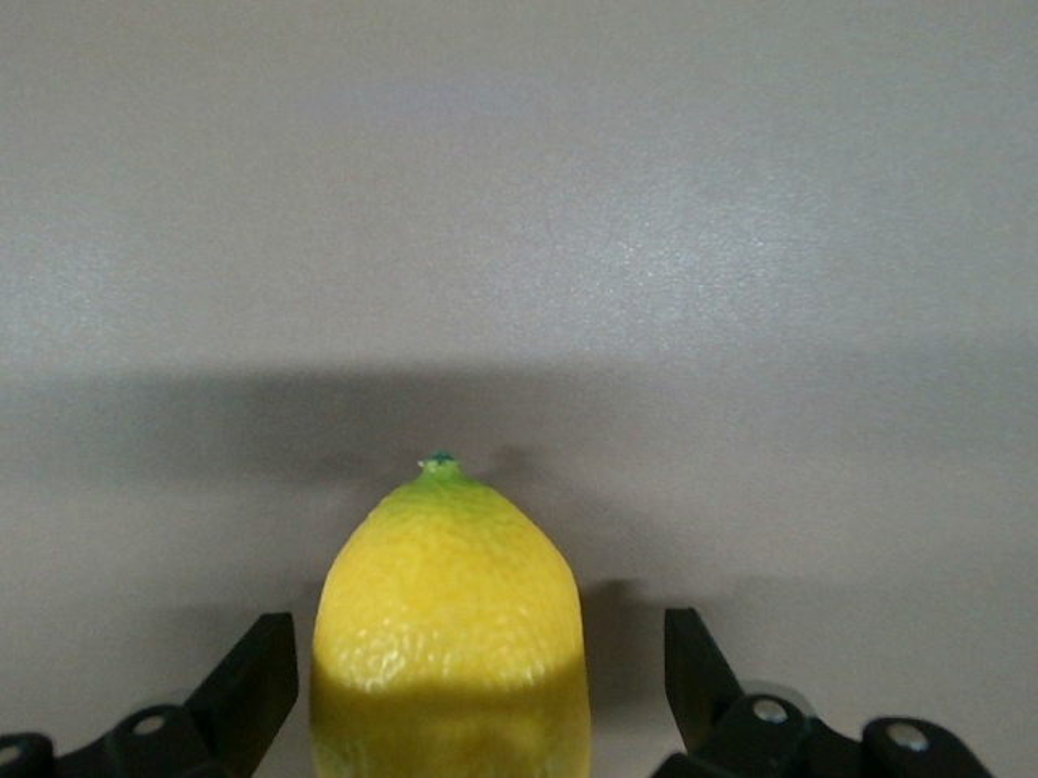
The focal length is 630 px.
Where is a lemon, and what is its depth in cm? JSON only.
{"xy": [448, 671], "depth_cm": 11.5}
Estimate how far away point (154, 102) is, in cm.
15.8
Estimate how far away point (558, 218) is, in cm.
16.0
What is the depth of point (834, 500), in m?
0.17
